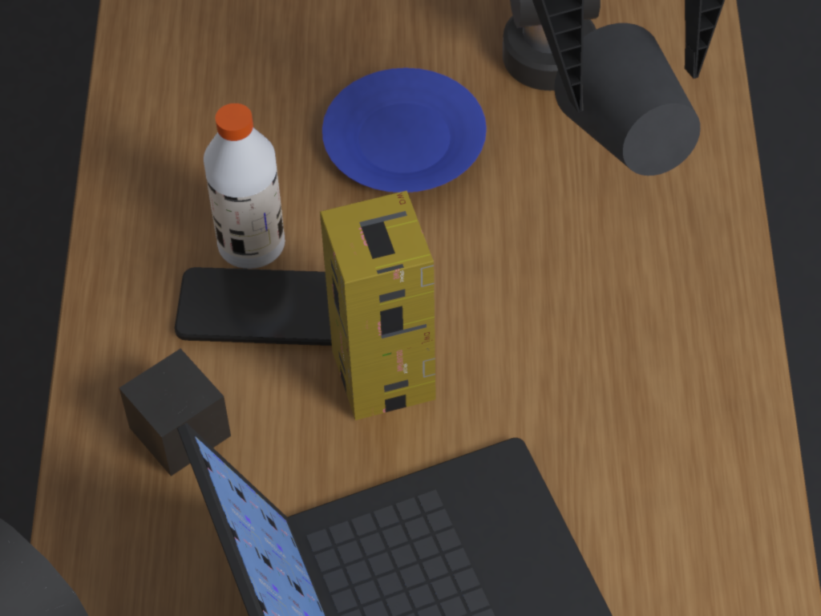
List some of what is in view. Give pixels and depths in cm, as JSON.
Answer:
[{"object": "bottle", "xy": [244, 191], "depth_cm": 159.2}, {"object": "phone", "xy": [253, 306], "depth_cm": 164.5}]

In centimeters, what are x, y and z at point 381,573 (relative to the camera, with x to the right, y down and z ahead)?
(-2.3, 20.8, 148.7)

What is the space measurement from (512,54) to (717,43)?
8.11 inches

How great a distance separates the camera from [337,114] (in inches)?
69.44

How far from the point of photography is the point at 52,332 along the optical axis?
253.1 centimetres

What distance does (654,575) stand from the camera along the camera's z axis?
149.6cm

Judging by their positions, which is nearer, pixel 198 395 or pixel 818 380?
pixel 198 395

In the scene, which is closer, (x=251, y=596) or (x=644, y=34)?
(x=251, y=596)

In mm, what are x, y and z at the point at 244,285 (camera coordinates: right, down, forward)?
(-145, -20, 1659)

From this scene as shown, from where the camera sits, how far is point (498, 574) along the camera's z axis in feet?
4.874

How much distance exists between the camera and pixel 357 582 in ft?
4.867

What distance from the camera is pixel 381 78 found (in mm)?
1788

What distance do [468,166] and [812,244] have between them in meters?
1.004

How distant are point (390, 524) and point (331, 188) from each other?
360mm

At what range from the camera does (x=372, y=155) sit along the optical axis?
1.748 m

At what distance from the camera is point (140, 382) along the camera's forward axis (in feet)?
5.047

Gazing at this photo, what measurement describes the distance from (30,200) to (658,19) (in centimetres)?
113.2

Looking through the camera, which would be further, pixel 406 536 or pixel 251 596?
pixel 406 536
